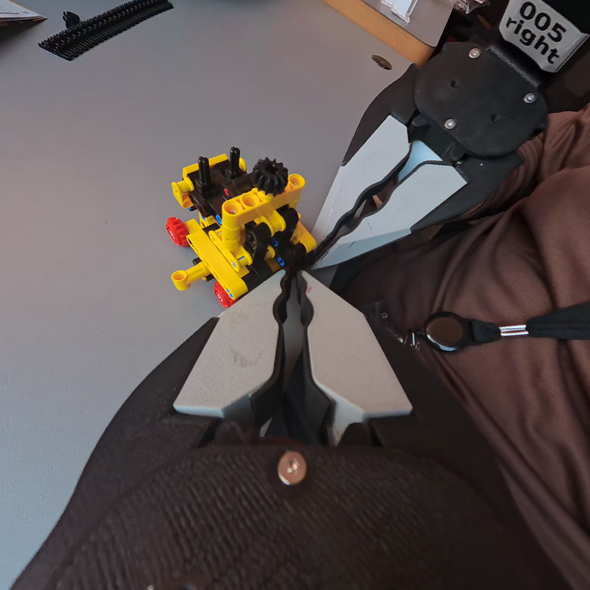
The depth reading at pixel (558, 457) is 15.5 cm.
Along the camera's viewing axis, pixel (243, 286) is 11.7 cm out.
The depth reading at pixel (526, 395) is 16.9 cm.
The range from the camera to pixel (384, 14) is 39.3 cm.
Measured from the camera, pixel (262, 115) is 23.3 cm away.
